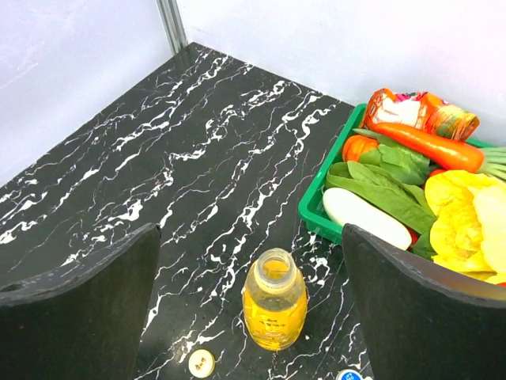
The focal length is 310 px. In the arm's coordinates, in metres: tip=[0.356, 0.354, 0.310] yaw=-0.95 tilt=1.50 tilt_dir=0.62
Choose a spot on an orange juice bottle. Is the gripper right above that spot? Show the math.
Orange juice bottle: pixel (274, 296)
Where the gripper would land: (263, 296)
Gap right in the picture ≈ 0.009 m
Gap up in the picture ≈ 0.000 m
Picture right, in the arm's axes = (cos(yaw), sin(yaw)) = (cos(-0.95), sin(-0.95)) = (0.582, -0.813)
Picture up, in the arm's axes = (-sin(yaw), cos(yaw)) = (0.813, 0.582)
Move = gap right × picture right + gap up × picture up = 0.009 × (0.582, -0.813) + 0.000 × (0.813, 0.582) = (0.005, -0.007) m
New position = tip + move = (0.356, 0.354) + (0.005, -0.007) = (0.361, 0.347) m
Distance to move = √(0.005² + (-0.007)²) = 0.009 m
Lined up (within 0.02 m)? 0.009 < 0.02, so yes
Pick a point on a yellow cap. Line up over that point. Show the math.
Yellow cap: pixel (201, 362)
Where the gripper would land: (263, 296)
Gap right in the picture ≈ -0.084 m
Gap up in the picture ≈ -0.018 m
Picture right, in the arm's axes = (cos(yaw), sin(yaw)) = (cos(-0.95), sin(-0.95)) = (0.582, -0.813)
Picture up, in the arm's axes = (-sin(yaw), cos(yaw)) = (0.813, 0.582)
Move = gap right × picture right + gap up × picture up = -0.084 × (0.582, -0.813) + (-0.018) × (0.813, 0.582) = (-0.064, 0.058) m
New position = tip + move = (0.356, 0.354) + (-0.064, 0.058) = (0.292, 0.412) m
Distance to move = √((-0.064)² + 0.058²) = 0.086 m
Lined up already (within 0.02 m)? 0.086 ≥ 0.02, so no
